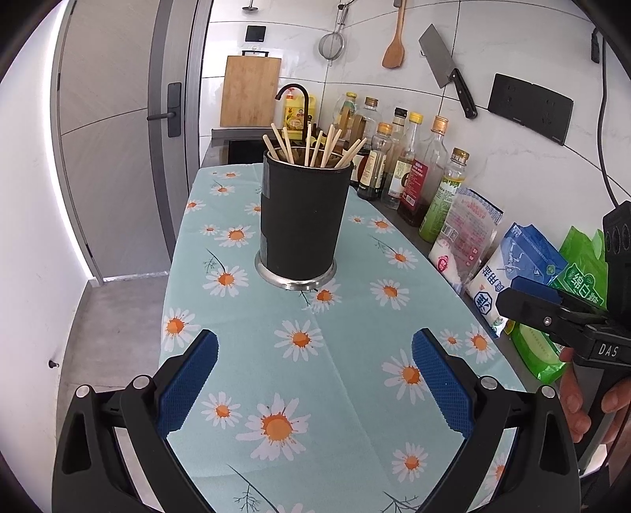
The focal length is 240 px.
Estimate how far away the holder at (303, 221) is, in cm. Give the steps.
Real size ≈ 9.6 cm
Opposite edges: (261, 218), (339, 228)
Apparent size = √((339 − 261)² + (228 − 218)²) = 79 px
Depth = focal length × real size / apparent size = 240 × 9.6 / 79 = 29.2 cm
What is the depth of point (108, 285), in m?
1.23
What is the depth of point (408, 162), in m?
0.49
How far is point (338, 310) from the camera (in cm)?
30.3
